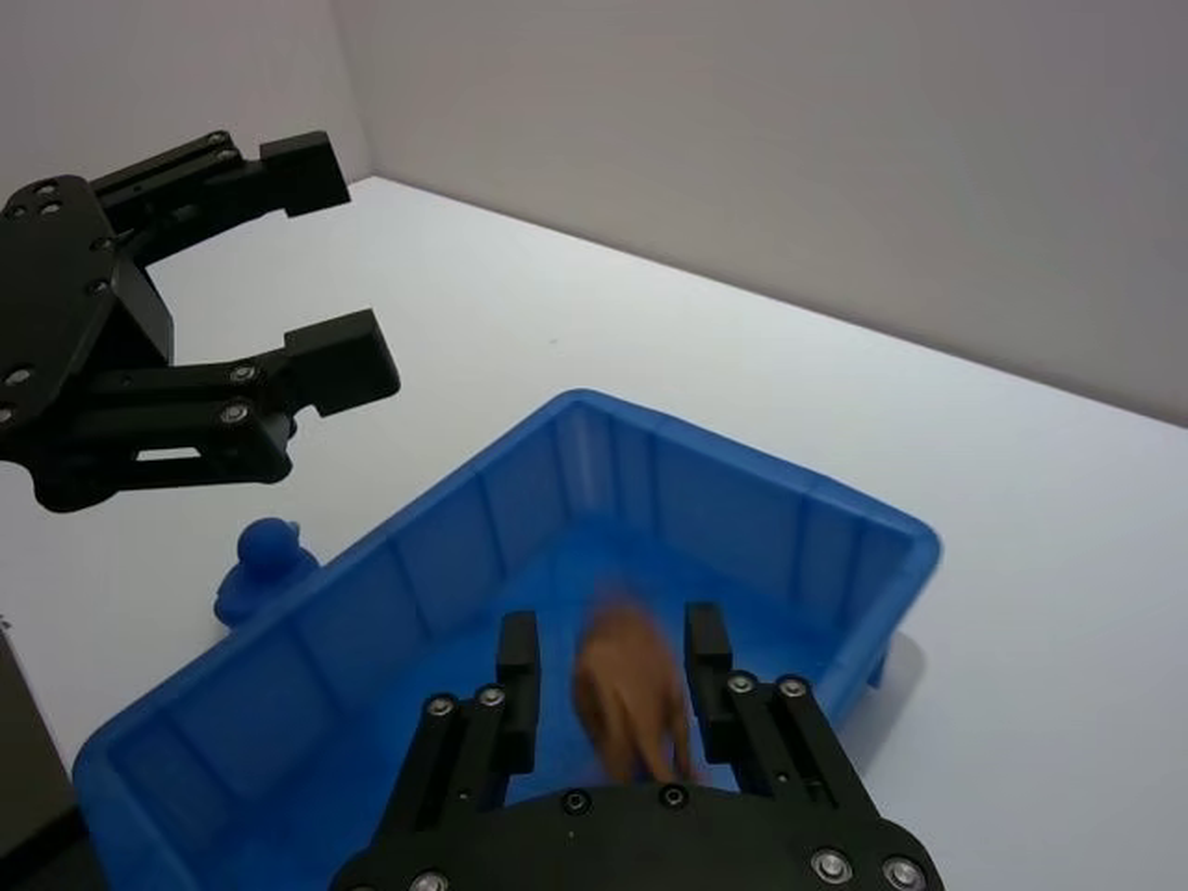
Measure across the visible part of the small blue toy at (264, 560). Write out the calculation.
Real size ≈ 4.7 cm
Edge pixels: (215, 597), (299, 535)
Size in the image = √((299 − 215)² + (597 − 535)²) = 104 px
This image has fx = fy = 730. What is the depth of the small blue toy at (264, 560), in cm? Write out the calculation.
Depth = focal length × real size / size in the image = 730 × 4.7 / 104 = 33.0 cm
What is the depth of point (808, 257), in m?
0.51
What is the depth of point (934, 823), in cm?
25.0
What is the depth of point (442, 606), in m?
0.32
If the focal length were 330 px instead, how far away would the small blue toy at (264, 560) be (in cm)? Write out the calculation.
Depth = focal length × real size / size in the image = 330 × 4.7 / 104 = 14.9 cm
